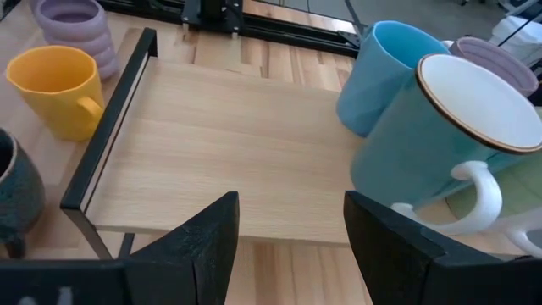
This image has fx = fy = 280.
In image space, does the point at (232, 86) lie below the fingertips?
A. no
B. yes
A.

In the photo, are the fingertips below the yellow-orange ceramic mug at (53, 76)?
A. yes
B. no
A.

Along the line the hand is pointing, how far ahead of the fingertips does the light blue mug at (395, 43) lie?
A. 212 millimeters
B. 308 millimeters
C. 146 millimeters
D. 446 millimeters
A.

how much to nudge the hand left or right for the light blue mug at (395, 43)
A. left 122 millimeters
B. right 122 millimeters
B.

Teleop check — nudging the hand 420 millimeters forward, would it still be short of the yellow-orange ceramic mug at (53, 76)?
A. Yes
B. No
B.

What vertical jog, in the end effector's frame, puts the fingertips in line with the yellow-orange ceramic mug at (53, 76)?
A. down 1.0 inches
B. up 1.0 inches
B.

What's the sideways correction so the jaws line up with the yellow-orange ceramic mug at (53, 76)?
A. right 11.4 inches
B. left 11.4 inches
B.

